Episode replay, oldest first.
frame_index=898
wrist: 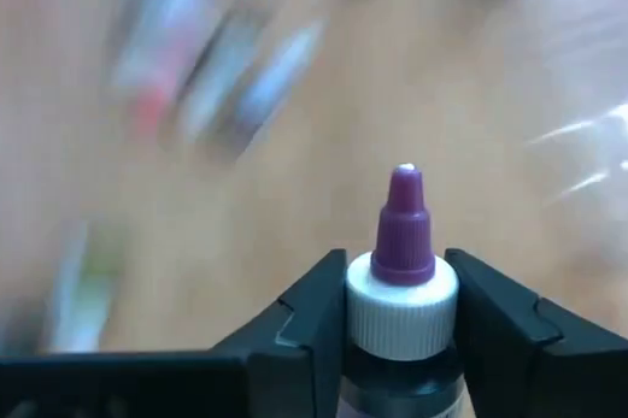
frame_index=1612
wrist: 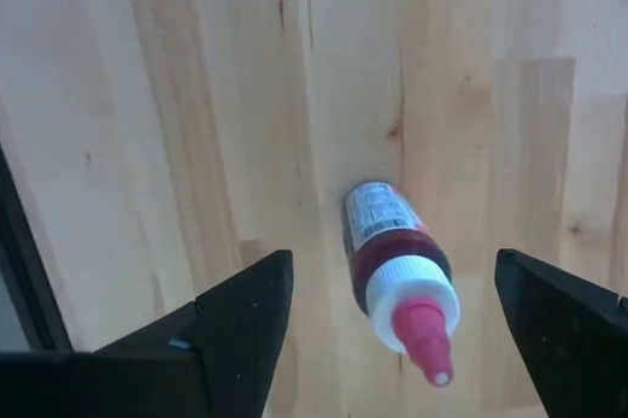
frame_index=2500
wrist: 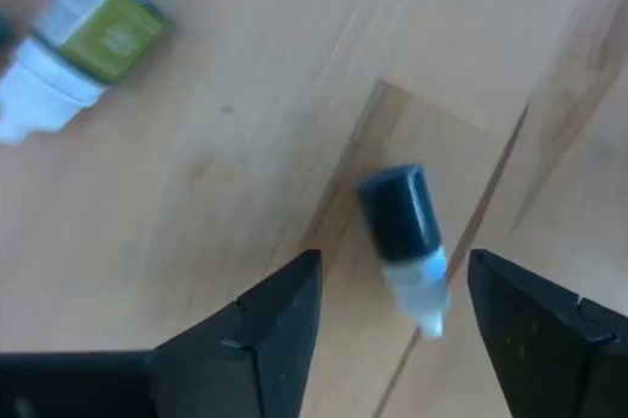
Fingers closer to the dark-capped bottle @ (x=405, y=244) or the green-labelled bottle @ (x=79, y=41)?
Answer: The dark-capped bottle.
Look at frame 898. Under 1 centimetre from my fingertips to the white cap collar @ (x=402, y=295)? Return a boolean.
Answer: False
